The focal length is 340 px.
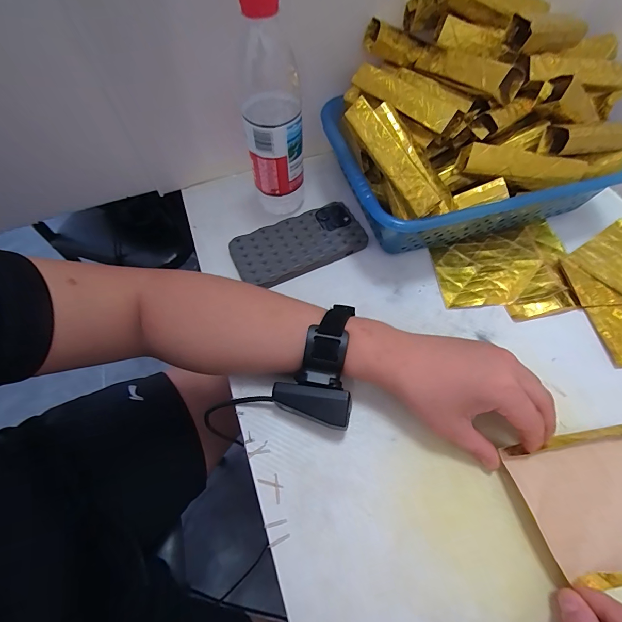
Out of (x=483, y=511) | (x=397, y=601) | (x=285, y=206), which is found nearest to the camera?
(x=397, y=601)

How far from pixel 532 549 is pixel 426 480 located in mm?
92

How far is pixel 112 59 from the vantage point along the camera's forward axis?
253mm

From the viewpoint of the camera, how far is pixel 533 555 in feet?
0.892

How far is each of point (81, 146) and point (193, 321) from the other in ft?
0.845

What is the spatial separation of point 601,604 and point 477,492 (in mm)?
92

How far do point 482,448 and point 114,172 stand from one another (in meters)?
0.502

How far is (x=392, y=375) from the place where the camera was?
0.282 metres

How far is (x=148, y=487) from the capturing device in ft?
1.722

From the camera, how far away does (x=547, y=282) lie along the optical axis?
38.8 centimetres

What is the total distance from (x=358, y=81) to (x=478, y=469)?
0.423 metres

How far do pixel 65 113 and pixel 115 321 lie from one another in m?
0.218

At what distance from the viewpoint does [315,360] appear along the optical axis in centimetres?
29.4

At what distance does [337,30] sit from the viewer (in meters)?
0.364

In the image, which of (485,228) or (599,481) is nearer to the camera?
(599,481)

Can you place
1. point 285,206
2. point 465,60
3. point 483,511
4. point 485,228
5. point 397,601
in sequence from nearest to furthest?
point 397,601, point 483,511, point 465,60, point 485,228, point 285,206

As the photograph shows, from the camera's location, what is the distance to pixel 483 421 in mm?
317

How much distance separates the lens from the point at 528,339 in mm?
366

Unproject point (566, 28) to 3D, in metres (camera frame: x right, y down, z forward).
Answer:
(0.261, -0.289, 0.347)

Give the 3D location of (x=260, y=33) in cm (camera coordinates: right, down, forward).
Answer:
(-4.4, -24.0, 29.4)

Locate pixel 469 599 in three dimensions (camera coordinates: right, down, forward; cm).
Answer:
(12.1, 22.0, 25.9)

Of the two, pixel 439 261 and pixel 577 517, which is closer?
pixel 577 517

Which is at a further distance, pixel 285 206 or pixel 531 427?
pixel 285 206
